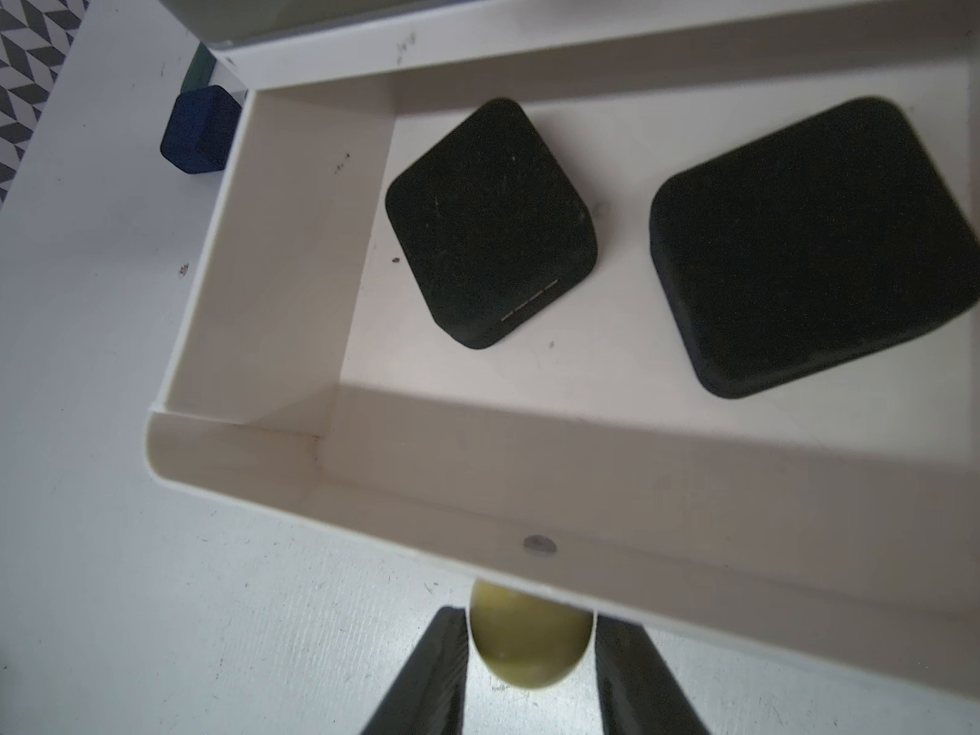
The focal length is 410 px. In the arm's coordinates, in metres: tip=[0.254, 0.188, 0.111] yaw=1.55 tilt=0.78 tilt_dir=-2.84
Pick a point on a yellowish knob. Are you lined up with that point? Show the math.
Yellowish knob: at (527, 655)
Where the gripper would land if lowered straight down: (528, 622)
Gap right in the picture ≈ 0.003 m
Gap up in the picture ≈ -0.002 m
Picture right, in the arm's axes = (cos(yaw), sin(yaw)) = (cos(1.55), sin(1.55)) = (0.021, 1.000)
Picture up, in the arm's axes = (-sin(yaw), cos(yaw)) = (-1.000, 0.021)
Move = gap right * picture right + gap up * picture up = 0.003 * (0.021, 1.000) + (-0.002) * (-1.000, 0.021) = (0.002, 0.003) m
Goal = tip + move = (0.254, 0.188) + (0.002, 0.003) = (0.256, 0.191) m
Distance to move = sqrt(0.002^2 + 0.003^2) = 0.004 m
Lined up (within 0.02 m)? 0.004 < 0.02, so yes
